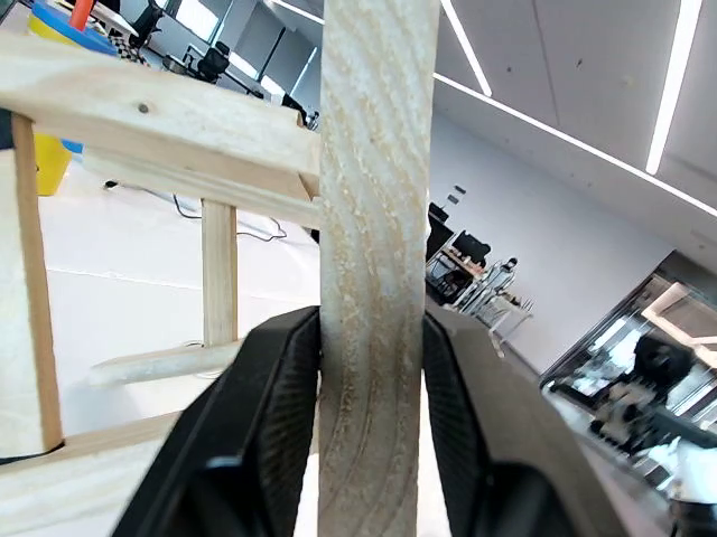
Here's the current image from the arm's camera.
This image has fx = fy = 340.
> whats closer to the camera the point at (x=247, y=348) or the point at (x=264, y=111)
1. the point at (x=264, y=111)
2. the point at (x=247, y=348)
2.
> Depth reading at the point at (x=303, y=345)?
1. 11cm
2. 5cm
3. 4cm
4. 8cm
4.
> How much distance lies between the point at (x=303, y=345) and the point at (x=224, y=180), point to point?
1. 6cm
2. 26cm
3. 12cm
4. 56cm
3.
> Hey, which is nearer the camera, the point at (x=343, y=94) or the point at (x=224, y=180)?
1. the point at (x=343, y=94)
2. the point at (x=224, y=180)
1.
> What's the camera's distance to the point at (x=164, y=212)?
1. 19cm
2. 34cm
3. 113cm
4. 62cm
4.
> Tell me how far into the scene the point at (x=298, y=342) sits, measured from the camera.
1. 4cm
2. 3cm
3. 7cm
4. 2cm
3.
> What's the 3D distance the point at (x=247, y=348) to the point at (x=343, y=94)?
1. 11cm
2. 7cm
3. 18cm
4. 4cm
2.
